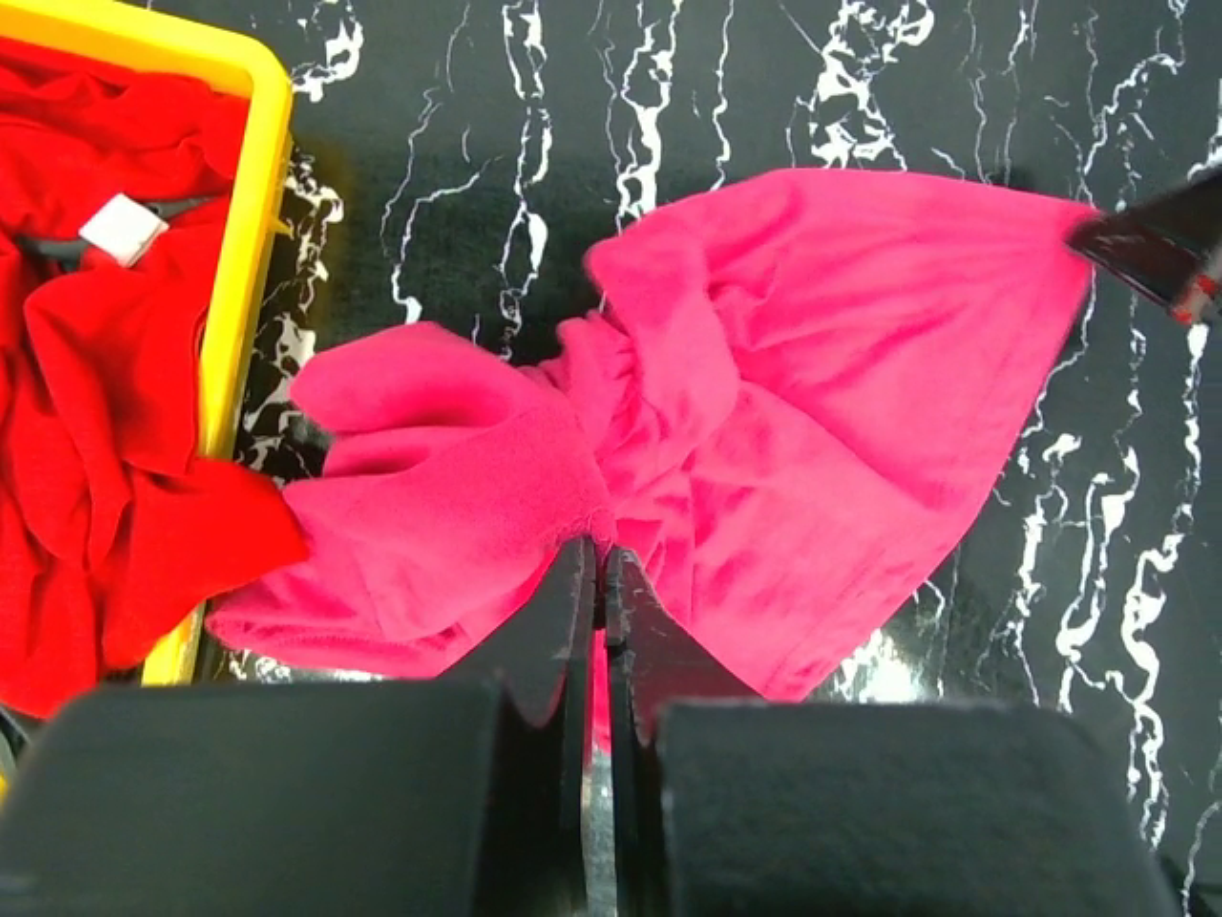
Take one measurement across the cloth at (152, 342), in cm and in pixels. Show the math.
Actual size ≈ 23.8 cm
Opposite edges: (152, 75), (152, 646)
Size in the image = 646 − 75 = 571 px
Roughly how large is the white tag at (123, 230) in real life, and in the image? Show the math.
Actual size ≈ 2.6 cm
Opposite edges: (100, 209), (145, 250)
Size in the image = √((145 − 100)² + (250 − 209)²) = 61 px
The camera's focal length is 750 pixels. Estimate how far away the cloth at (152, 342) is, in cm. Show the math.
Depth = focal length × actual size ÷ size in the image = 750 × 23.8 ÷ 571 = 31.3 cm
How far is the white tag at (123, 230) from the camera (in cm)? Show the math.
Depth = focal length × actual size ÷ size in the image = 750 × 2.6 ÷ 61 = 32.0 cm
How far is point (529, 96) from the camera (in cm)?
36.3
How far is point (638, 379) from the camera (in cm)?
32.3
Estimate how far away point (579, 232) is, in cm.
37.0
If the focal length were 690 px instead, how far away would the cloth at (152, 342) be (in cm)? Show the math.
Depth = focal length × actual size ÷ size in the image = 690 × 23.8 ÷ 571 = 28.8 cm
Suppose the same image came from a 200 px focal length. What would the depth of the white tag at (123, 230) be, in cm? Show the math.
Depth = focal length × actual size ÷ size in the image = 200 × 2.6 ÷ 61 = 8.5 cm
